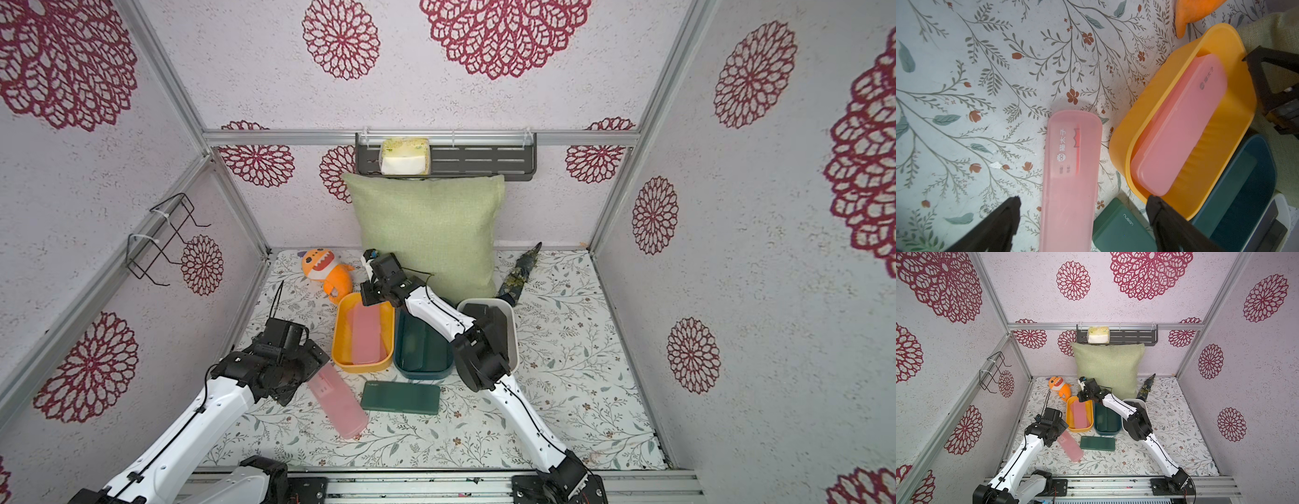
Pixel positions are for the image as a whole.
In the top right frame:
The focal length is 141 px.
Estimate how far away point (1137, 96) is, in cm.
22.4
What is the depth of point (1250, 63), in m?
0.19
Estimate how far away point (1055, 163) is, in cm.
17.4
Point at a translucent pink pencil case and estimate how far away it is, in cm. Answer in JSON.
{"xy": [1070, 174], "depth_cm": 18.2}
